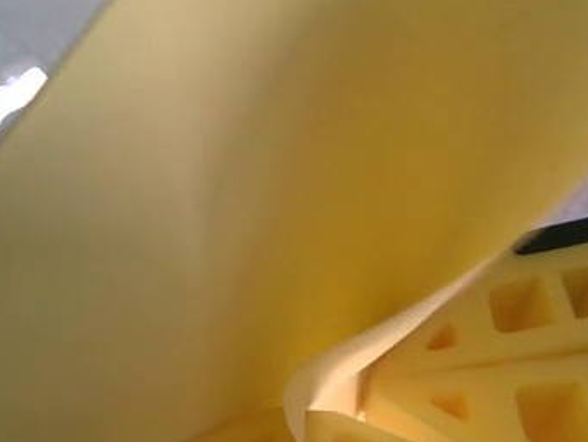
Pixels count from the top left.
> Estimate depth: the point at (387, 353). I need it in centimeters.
10.2 cm
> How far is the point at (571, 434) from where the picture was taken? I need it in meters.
0.088 m
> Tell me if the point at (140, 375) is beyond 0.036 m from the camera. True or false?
True
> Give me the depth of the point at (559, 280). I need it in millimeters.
100 mm
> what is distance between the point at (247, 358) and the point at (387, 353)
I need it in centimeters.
2.3 cm
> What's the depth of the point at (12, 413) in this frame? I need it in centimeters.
6.4 cm
